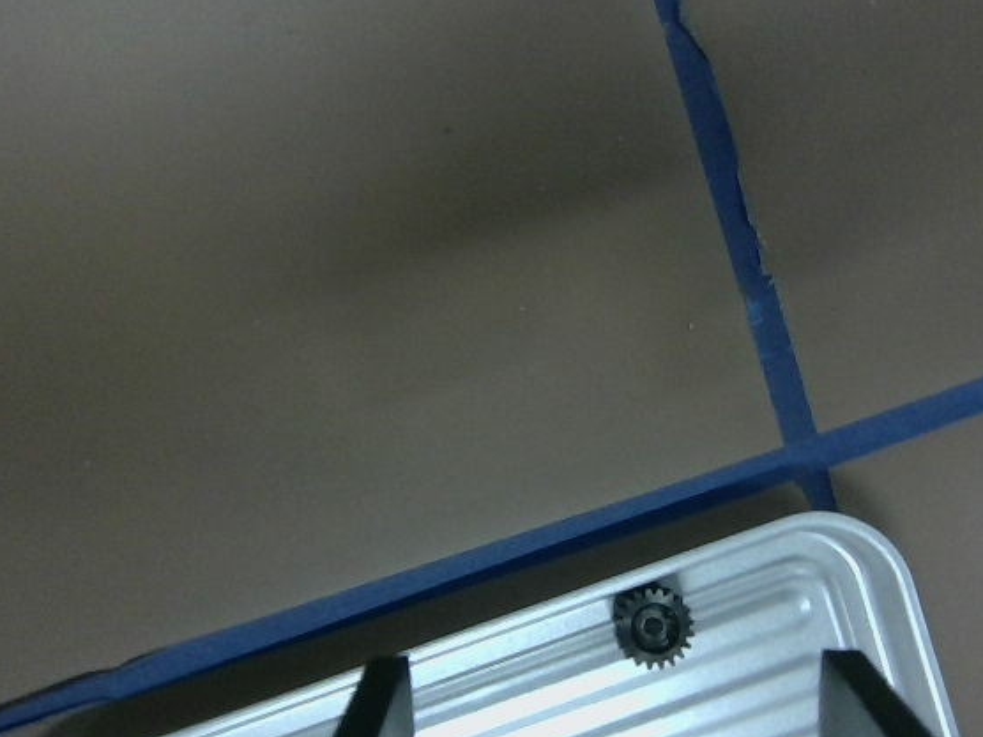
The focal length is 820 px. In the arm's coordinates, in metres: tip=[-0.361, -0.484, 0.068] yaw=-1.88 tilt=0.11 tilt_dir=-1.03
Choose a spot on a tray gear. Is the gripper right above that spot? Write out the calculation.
Tray gear: at (653, 626)
Going straight down, the gripper lands at: (582, 604)
Offset right in the picture ≈ 0.019 m
Offset up in the picture ≈ -0.008 m
Picture right, in the arm's axes = (cos(yaw), sin(yaw)) = (cos(-1.88), sin(-1.88)) = (-0.304, -0.953)
Picture up, in the arm's axes = (-sin(yaw), cos(yaw)) = (0.953, -0.304)
Move = offset right × picture right + offset up × picture up = 0.019 × (-0.304, -0.953) + (-0.008) × (0.953, -0.304) = (-0.013, -0.016) m
New position = tip + move = (-0.361, -0.484) + (-0.013, -0.016) = (-0.374, -0.500) m
Distance to move = √((-0.013)² + (-0.016)²) = 0.021 m
Lined up (within 0.02 m)? 0.021 ≥ 0.02, so no
